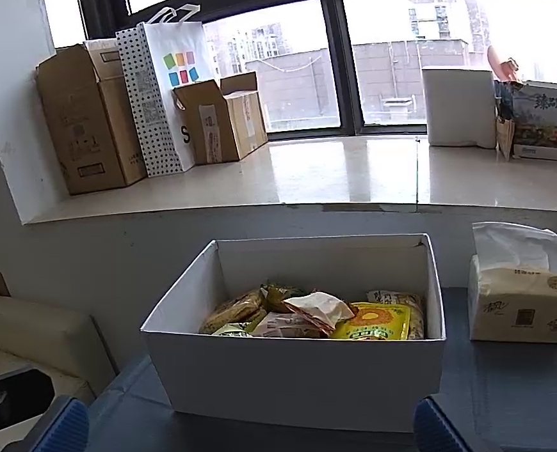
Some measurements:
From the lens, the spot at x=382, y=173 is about 69 cm away.
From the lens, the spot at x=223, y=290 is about 56 cm away.
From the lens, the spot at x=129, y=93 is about 90 cm away.
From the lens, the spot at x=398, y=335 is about 37 cm away.
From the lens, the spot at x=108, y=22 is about 112 cm away.
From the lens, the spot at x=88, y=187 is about 97 cm away.
